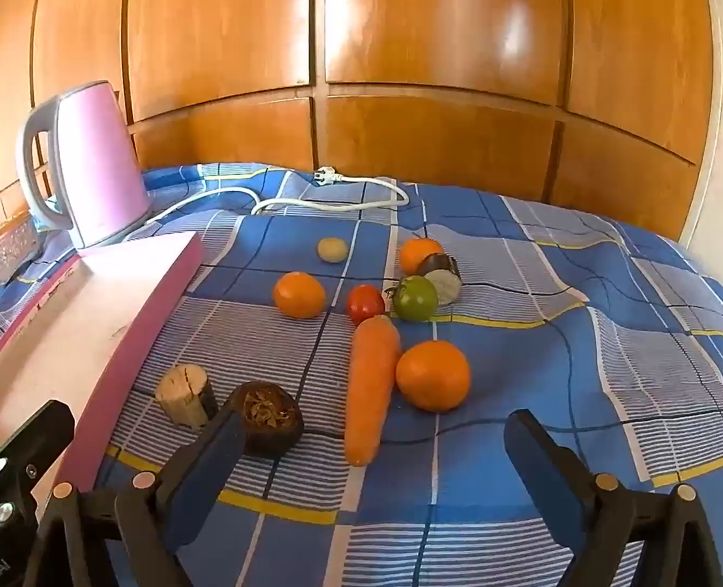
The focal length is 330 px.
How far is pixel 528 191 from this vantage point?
1.612ft

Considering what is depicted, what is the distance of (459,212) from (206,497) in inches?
16.28

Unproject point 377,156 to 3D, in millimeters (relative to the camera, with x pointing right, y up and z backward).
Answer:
(24, 218, -493)

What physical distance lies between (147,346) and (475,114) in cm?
51.2

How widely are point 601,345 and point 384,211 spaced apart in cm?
28.9

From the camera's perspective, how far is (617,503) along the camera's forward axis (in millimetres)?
48

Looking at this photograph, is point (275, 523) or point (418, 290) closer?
point (275, 523)

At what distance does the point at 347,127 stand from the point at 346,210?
0.632 ft

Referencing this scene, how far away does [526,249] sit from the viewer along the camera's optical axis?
34.0cm

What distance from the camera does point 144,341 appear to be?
0.649 feet

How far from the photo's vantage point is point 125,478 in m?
0.123

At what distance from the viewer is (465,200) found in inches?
17.23

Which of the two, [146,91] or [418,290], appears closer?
[418,290]

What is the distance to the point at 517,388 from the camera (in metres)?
0.181

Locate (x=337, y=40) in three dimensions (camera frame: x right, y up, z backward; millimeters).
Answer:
(-40, 381, -388)

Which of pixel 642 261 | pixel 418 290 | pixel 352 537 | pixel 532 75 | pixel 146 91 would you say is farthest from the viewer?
pixel 146 91

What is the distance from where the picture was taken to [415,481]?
133 millimetres

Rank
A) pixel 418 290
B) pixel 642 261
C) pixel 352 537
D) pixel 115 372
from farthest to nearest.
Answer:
pixel 642 261 > pixel 418 290 > pixel 115 372 > pixel 352 537

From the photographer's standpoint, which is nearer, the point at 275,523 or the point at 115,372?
the point at 275,523

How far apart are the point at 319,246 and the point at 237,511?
237 millimetres

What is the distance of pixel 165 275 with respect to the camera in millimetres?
235

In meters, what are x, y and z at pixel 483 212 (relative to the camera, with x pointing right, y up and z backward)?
(0.163, 0.111, -0.414)

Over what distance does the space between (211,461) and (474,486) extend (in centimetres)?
11.5
